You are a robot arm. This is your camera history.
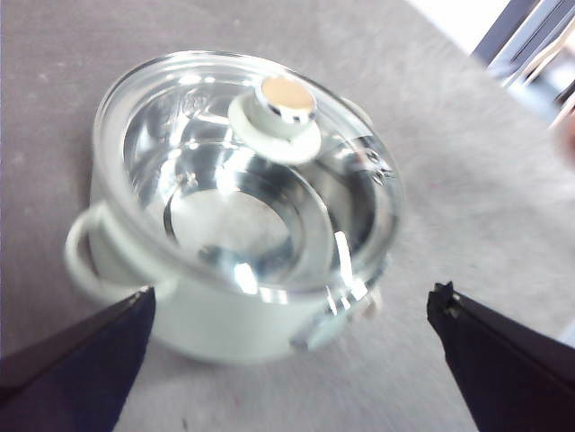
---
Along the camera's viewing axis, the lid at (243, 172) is 0.428 meters out.
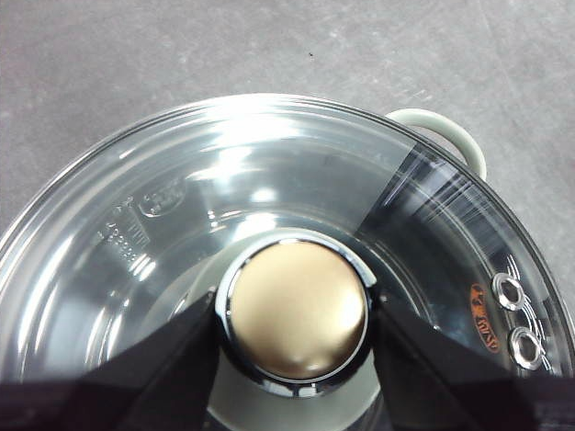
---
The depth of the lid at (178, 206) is 0.203 meters.
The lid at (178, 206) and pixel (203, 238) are 0.020 meters apart.
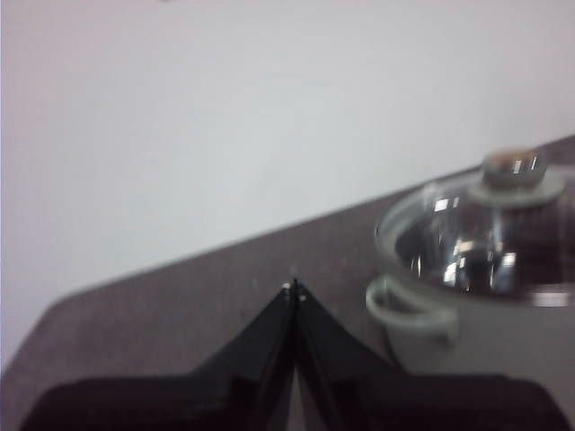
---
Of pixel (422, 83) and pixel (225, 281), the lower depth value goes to pixel (225, 281).
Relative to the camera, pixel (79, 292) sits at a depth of 0.789 meters.
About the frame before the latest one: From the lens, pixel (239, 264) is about 0.115 meters away.
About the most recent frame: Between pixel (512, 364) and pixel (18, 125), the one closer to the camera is pixel (512, 364).
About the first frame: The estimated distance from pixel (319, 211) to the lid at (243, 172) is 0.090 meters.
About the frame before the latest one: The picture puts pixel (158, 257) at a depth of 0.206 meters.
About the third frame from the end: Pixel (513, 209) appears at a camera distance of 0.643 meters.
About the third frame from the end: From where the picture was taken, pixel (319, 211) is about 0.429 meters away.
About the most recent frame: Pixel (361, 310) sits 0.516 meters from the camera.
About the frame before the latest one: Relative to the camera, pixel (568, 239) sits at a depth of 0.361 meters.
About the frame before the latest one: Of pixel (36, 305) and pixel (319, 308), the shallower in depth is pixel (319, 308).
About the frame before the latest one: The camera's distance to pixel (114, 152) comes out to 0.186 meters.
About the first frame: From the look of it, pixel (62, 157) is 0.423 meters from the camera.
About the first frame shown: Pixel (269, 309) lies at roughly 0.261 meters from the camera.
